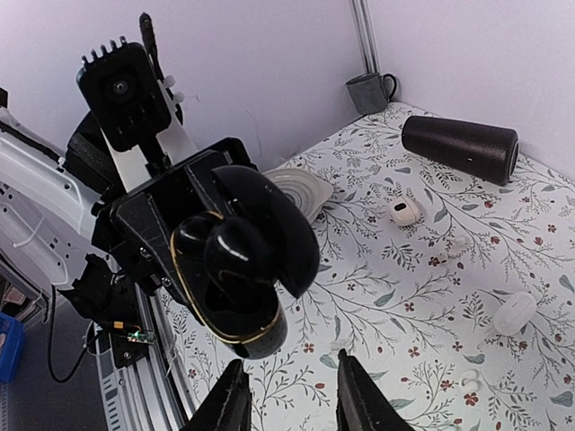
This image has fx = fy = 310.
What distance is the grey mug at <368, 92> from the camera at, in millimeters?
689
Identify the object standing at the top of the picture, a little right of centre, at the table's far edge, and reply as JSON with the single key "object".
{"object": "grey mug"}
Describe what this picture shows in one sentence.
Black and white robotic hardware reaches in from the left over a table with a floral cloth, on which sit a grey mug, a black cylinder, a pale dish and a few small white objects.
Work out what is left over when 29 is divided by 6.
5
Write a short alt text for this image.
Robot hardware above a floral-covered table
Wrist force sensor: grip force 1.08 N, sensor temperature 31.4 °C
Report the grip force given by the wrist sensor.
1.08 N
